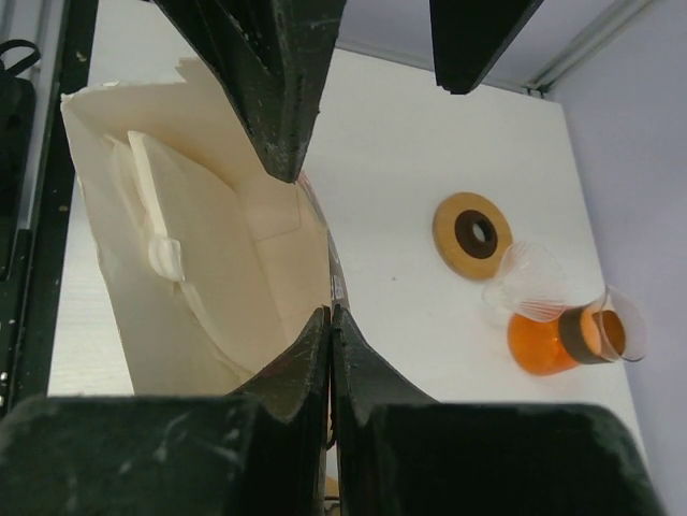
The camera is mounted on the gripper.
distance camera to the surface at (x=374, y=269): 49.5 centimeters
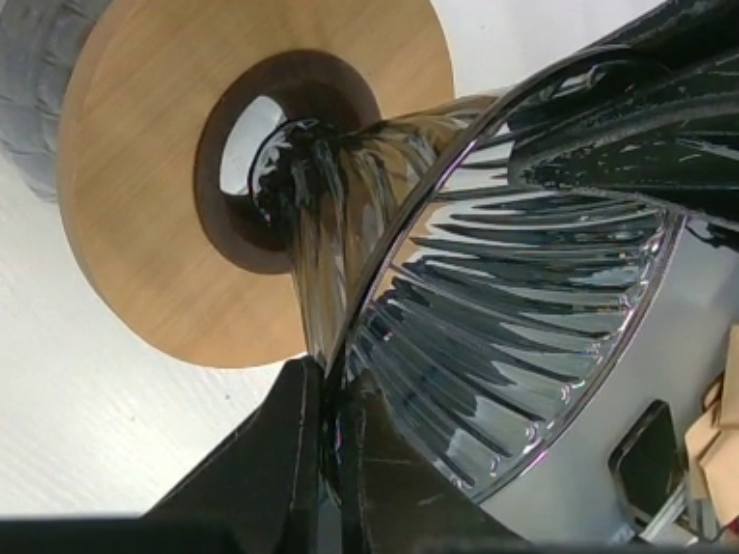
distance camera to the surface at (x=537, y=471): 60.3 centimeters
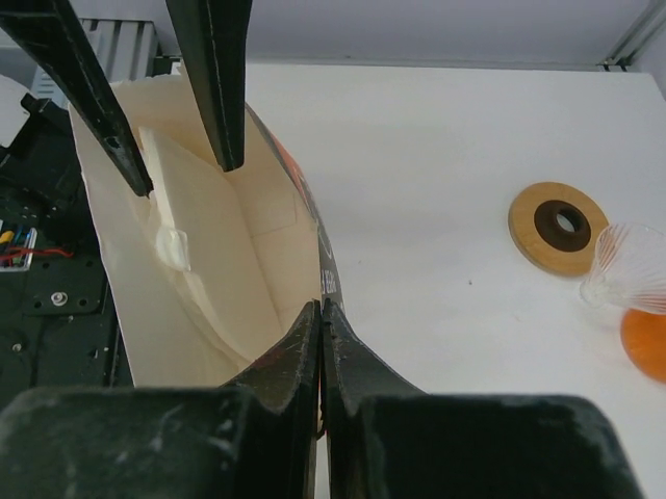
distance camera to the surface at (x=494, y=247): 46.5 centimeters
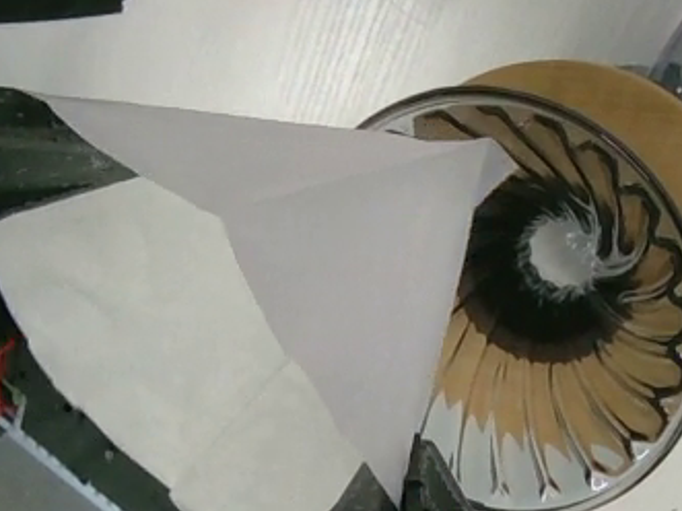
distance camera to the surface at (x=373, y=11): 36.6 centimeters
